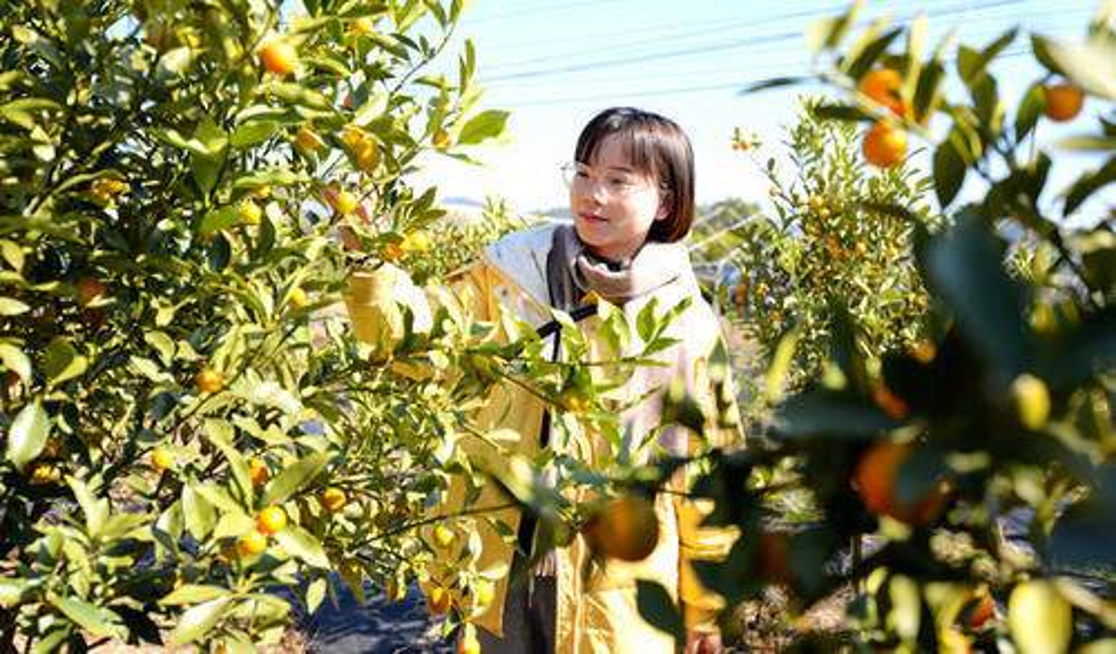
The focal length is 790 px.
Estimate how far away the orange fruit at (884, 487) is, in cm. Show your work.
Opposite edges: (856, 490), (943, 490)
Actual span ≈ 4.2 cm
Span in the image = 943 - 856 = 87 px
Distance = focal length * actual span / span in the image = 790 * 4.2 / 87 = 38.1 cm
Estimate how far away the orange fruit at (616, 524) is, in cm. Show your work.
Opposite edges: (582, 529), (659, 529)
Actual span ≈ 4.7 cm
Span in the image = 659 - 582 = 77 px
Distance = focal length * actual span / span in the image = 790 * 4.7 / 77 = 48.2 cm
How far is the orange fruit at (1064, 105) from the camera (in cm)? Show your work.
Opposite edges: (1045, 102), (1084, 102)
Actual span ≈ 2.5 cm
Span in the image = 1084 - 1045 = 39 px
Distance = focal length * actual span / span in the image = 790 * 2.5 / 39 = 50.6 cm
